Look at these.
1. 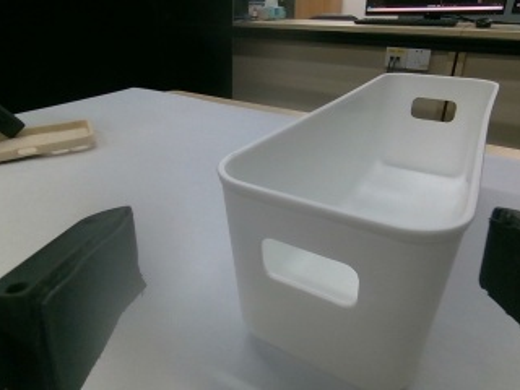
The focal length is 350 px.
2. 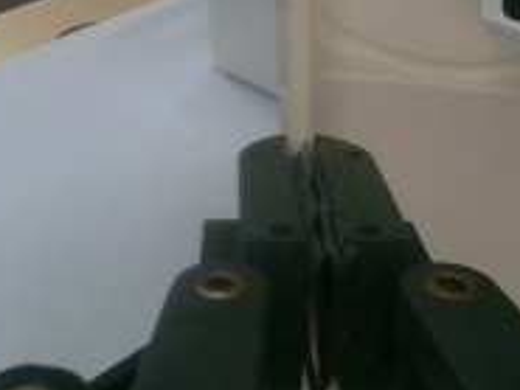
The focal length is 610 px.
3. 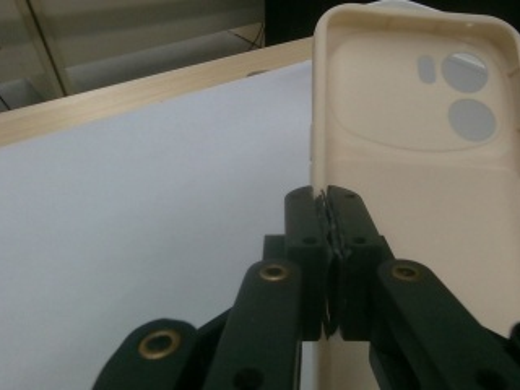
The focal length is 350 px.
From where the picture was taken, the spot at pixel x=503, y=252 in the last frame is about 4.0 in away.
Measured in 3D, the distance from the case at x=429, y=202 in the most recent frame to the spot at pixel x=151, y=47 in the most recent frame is 62.5 in.
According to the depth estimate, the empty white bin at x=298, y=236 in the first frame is 5.1 in from the camera.
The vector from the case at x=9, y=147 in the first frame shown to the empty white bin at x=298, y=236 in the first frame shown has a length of 17.3 in.
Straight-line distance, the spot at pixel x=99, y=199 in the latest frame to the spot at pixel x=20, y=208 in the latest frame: 2.1 in.
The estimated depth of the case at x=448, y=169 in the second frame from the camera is 5.5 in.
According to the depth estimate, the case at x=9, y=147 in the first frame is 17.0 in from the camera.
